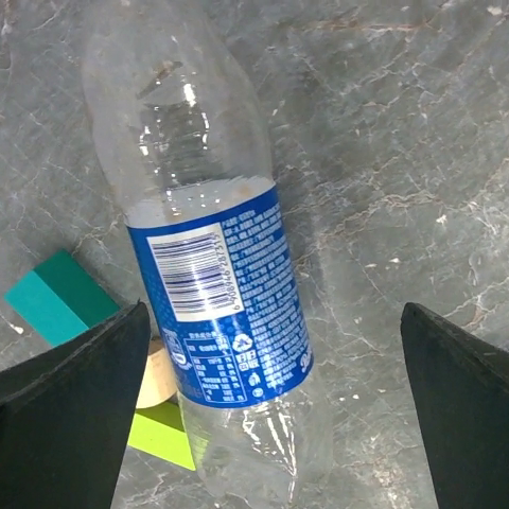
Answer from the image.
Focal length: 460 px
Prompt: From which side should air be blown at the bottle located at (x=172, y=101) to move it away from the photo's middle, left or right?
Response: Right.

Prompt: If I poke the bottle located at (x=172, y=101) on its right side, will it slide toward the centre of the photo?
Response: No.

